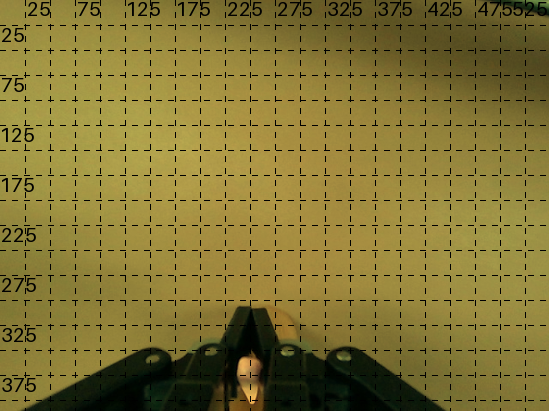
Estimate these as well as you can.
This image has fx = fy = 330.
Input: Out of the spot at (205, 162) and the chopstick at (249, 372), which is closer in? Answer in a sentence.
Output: Between the chopstick at (249, 372) and the spot at (205, 162), the nearer to the camera turns out to be the chopstick at (249, 372).
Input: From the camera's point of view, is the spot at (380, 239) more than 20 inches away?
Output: No.
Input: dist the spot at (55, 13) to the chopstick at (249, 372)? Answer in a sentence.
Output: A string stretched from the spot at (55, 13) to the chopstick at (249, 372) would measure 19.9 inches.
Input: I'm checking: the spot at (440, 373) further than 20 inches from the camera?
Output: No.
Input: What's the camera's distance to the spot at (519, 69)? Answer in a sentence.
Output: From where the picture was taken, the spot at (519, 69) is about 15.8 inches away.
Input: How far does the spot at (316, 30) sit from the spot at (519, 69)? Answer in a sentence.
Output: The distance of the spot at (519, 69) from the spot at (316, 30) is about 9.9 inches.
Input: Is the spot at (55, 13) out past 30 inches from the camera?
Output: No.
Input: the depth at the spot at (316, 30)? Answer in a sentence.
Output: The camera is separated from the spot at (316, 30) by 16.1 inches.
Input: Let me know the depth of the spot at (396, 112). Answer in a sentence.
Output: The picture puts the spot at (396, 112) at a depth of 15.9 inches.
